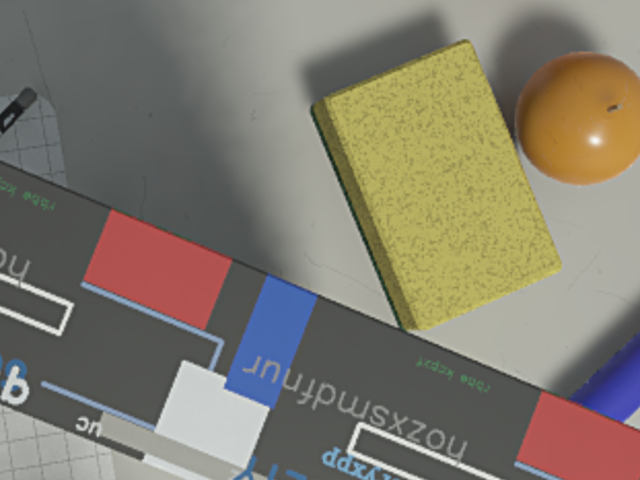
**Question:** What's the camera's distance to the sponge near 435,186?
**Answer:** 72cm

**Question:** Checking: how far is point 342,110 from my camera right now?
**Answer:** 72cm

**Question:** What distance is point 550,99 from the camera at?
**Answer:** 72cm

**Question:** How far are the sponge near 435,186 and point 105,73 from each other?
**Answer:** 16cm

